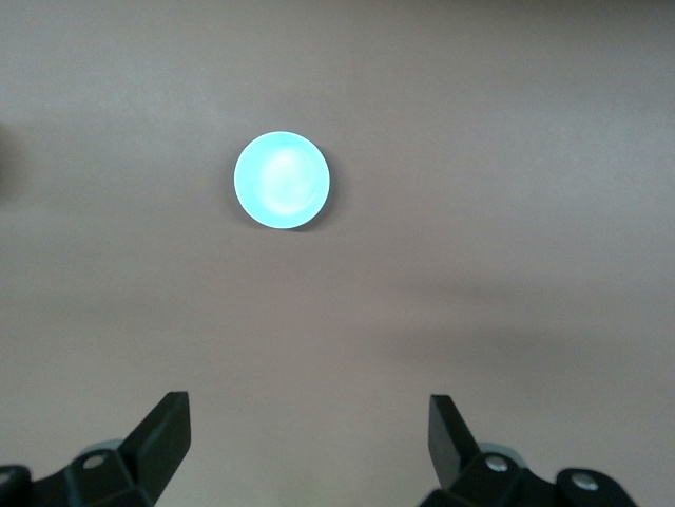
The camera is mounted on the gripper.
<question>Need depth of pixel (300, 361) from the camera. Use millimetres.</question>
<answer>approximately 581 mm</answer>
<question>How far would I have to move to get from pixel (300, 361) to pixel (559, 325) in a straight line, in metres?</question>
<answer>approximately 0.37 m</answer>
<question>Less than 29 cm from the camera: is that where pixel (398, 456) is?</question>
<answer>no</answer>
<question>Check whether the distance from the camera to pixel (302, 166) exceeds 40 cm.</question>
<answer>yes</answer>
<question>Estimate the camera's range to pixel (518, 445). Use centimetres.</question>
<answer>approximately 60 cm</answer>
